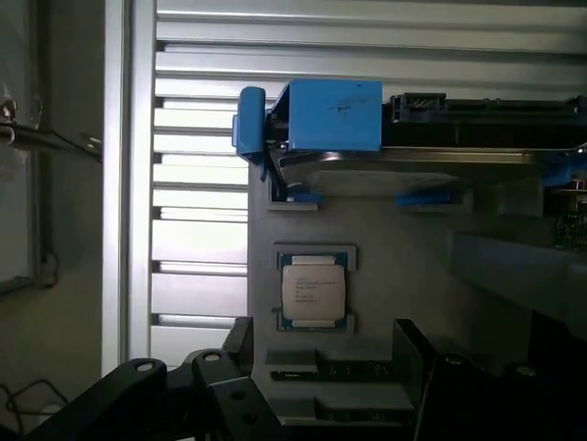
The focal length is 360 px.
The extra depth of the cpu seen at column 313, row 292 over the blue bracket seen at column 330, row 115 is 143 millimeters.
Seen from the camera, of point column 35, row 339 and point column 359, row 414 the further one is point column 35, row 339.
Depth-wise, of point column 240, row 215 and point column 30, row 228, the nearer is point column 240, row 215.
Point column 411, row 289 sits 254 millimeters from the camera.
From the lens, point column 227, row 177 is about 260 millimeters away.
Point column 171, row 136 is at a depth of 260 millimeters.
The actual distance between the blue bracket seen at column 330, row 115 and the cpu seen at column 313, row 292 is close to 162 millimeters.
